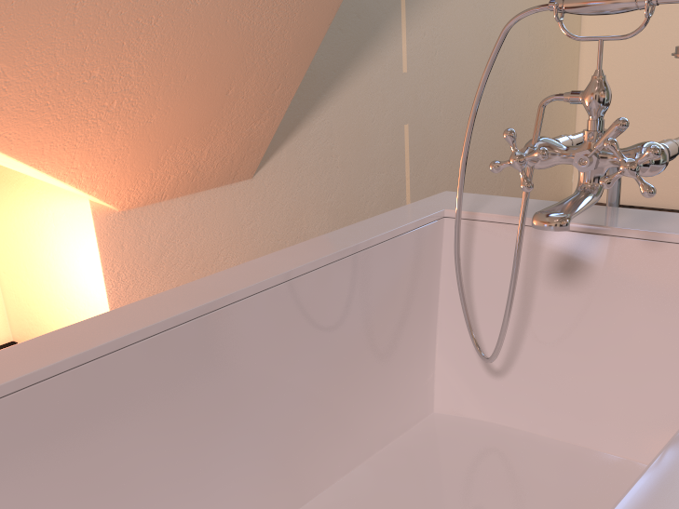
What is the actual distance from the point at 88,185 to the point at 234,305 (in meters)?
0.99

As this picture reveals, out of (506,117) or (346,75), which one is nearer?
(346,75)

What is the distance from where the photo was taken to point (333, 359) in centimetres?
133

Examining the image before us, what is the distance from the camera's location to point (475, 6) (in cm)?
342

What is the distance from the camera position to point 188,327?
1069mm

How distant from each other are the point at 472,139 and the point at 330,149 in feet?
3.18

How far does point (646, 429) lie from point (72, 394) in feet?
3.00

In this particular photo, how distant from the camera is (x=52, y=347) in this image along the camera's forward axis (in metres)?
0.96

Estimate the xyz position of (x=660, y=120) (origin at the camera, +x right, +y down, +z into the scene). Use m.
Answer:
(1.57, -0.65, 4.12)

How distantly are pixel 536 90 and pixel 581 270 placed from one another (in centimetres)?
274

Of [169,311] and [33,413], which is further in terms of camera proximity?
[169,311]

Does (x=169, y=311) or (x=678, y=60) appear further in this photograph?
(x=678, y=60)

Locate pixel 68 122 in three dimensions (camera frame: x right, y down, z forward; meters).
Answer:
(-0.58, -0.28, 1.76)

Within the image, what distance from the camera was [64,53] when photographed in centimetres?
161

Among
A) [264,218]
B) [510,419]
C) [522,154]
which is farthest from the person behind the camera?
[264,218]

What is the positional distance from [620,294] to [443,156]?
6.86ft

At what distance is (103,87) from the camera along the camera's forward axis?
1761mm

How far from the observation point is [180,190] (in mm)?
2291

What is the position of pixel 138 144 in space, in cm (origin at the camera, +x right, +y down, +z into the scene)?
(-48, -26, 200)

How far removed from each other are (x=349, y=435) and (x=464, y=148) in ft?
1.66

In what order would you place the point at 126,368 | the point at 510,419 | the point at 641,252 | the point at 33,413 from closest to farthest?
the point at 33,413 → the point at 126,368 → the point at 641,252 → the point at 510,419

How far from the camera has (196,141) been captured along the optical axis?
85.3 inches

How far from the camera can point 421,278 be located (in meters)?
1.51
